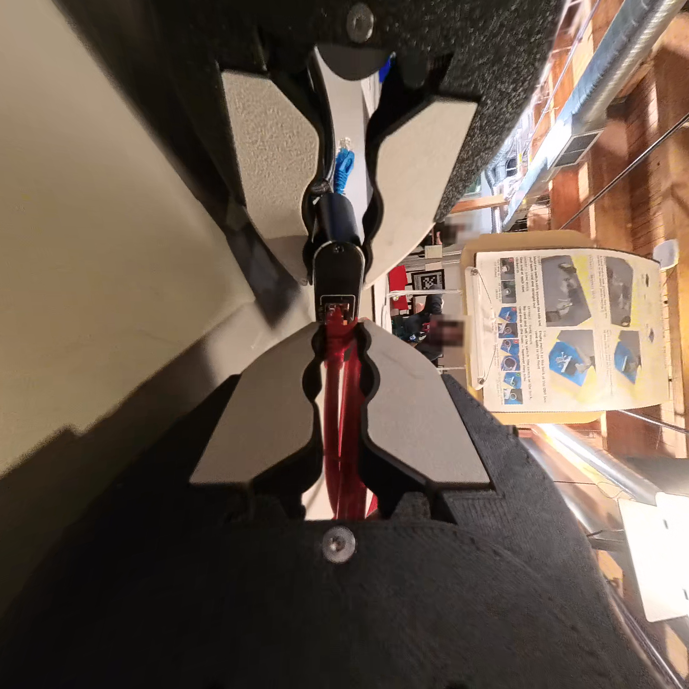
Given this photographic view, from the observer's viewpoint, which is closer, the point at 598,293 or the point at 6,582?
the point at 6,582

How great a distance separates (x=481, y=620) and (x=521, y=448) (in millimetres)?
40

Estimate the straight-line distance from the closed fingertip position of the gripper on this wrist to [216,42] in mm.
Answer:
103

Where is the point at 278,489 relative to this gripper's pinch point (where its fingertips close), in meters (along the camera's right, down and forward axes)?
(-0.014, 0.043, -0.077)

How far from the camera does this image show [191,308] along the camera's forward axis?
0.346ft

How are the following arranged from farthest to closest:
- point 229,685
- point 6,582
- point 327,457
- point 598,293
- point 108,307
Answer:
point 598,293
point 327,457
point 108,307
point 6,582
point 229,685

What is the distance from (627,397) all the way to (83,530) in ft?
2.329

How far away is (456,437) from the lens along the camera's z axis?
0.241 feet

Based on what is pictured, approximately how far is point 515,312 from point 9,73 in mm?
582

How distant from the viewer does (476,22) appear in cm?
6.4

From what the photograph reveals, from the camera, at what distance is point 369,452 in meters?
0.070

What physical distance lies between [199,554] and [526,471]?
0.223ft

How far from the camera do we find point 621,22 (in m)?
2.404

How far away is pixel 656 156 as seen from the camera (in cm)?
319.2

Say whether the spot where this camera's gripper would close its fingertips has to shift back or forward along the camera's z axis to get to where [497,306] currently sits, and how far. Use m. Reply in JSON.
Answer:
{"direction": "forward", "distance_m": 0.368}

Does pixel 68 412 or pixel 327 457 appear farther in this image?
pixel 327 457

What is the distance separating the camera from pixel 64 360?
6.8cm

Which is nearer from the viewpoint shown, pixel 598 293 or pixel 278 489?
pixel 278 489

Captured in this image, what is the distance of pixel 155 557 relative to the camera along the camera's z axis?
51mm

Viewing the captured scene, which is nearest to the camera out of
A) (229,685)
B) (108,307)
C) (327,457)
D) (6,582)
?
(229,685)

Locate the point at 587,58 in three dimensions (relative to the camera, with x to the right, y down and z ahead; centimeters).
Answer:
(324.6, -382.1, 385.9)

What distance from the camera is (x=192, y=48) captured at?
7.1 cm

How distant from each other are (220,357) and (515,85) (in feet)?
0.422

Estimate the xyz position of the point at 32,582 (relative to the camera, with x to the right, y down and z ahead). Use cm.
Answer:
(-6.6, 5.0, 6.1)

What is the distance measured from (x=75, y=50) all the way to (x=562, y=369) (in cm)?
62.1

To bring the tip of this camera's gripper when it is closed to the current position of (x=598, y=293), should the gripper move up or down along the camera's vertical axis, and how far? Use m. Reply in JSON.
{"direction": "up", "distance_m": 0.082}

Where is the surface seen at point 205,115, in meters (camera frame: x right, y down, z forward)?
(-0.040, -0.066, 0.083)
